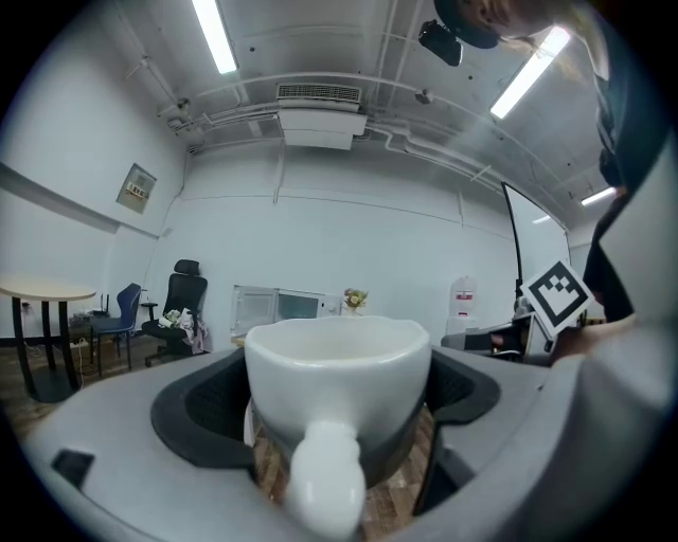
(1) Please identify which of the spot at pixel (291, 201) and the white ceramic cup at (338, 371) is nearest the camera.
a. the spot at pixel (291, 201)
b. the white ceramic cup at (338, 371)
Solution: b
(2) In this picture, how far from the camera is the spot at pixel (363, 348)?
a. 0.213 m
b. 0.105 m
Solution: b
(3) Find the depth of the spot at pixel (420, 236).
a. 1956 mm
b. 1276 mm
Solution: a
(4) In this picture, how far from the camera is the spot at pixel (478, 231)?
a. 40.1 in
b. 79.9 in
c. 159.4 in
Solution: b
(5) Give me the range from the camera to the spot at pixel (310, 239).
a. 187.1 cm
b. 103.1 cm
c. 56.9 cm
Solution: a
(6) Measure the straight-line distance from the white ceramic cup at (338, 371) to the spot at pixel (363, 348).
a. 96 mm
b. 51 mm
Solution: b
